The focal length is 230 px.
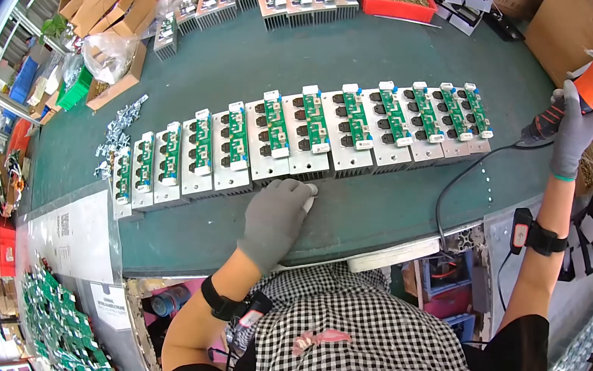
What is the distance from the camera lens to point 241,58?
447 millimetres

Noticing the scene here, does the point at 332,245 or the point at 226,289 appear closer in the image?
the point at 226,289

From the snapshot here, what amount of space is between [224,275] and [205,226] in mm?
121

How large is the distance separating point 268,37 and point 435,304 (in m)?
0.982

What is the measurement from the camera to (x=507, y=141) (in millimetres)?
342

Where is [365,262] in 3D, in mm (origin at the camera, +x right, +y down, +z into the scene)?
(120, 135, 380)

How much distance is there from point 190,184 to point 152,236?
15.5 centimetres

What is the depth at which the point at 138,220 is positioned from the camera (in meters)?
0.391

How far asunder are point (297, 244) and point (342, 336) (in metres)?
0.173

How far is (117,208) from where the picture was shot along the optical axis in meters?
0.347

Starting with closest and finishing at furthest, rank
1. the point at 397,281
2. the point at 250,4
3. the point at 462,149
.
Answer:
1. the point at 462,149
2. the point at 250,4
3. the point at 397,281

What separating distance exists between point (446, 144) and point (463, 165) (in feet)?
0.254

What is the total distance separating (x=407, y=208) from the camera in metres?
0.345

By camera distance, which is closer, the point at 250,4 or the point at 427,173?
the point at 427,173

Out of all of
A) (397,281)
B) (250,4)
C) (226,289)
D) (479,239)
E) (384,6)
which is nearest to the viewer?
(226,289)

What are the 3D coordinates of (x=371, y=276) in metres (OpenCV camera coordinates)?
(0.166, 0.203, 0.471)

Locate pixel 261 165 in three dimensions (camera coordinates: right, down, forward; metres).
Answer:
(-0.051, -0.028, 0.334)

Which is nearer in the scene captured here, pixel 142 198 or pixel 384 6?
pixel 142 198

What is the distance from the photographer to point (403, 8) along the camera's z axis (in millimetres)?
394

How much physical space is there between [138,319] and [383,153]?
584mm

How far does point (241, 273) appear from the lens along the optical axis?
0.914ft

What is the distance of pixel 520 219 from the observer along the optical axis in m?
0.219

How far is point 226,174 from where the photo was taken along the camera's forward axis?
33.7 cm
